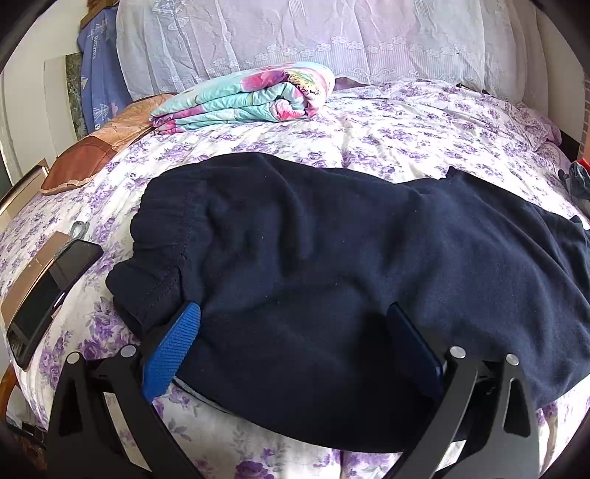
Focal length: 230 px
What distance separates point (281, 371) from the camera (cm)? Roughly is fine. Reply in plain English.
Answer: The depth of point (281, 371) is 8cm.
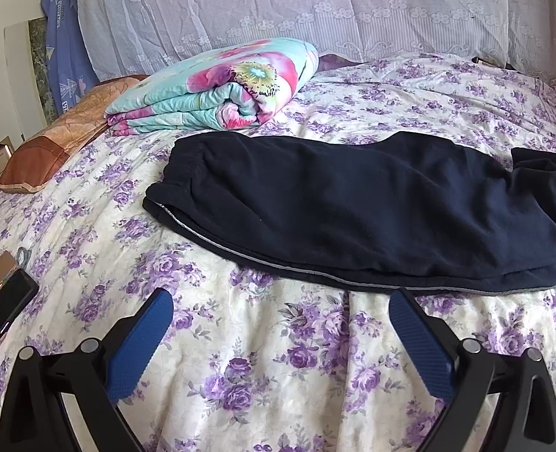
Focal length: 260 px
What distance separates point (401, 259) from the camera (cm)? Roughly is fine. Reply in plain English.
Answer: The depth of point (401, 259) is 19cm.
